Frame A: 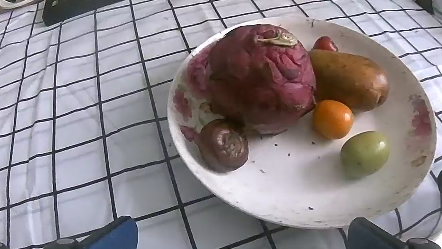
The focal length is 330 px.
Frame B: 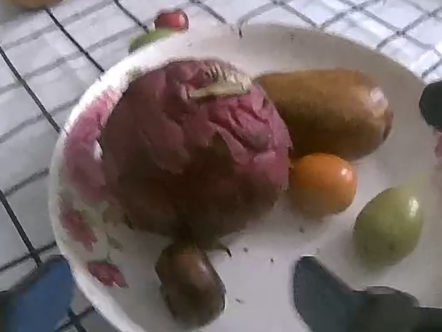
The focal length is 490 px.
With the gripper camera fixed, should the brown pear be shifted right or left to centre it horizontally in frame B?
Left.
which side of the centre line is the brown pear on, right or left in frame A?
Right.
